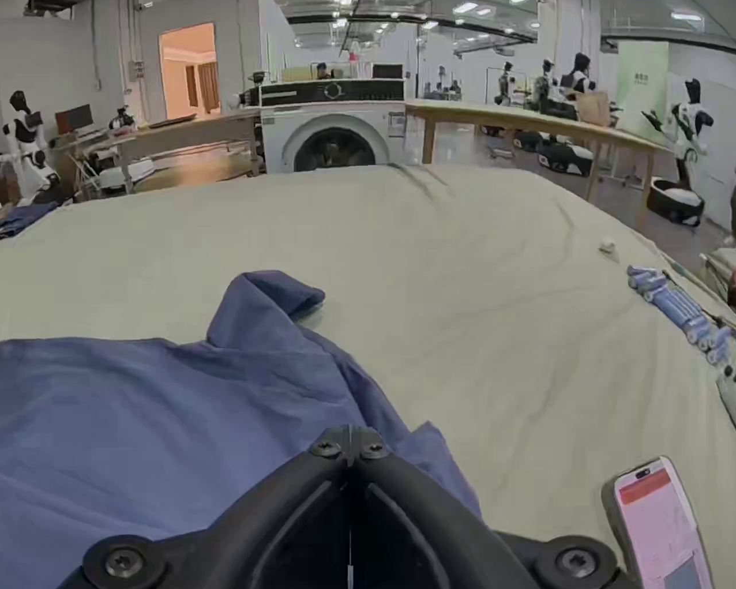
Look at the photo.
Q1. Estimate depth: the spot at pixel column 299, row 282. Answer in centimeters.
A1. 33.2 centimeters

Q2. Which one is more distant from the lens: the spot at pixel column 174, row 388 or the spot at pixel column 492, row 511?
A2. the spot at pixel column 174, row 388

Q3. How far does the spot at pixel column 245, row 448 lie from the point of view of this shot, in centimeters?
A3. 21.7 centimeters

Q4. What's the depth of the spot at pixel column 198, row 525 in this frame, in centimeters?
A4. 16.4 centimeters

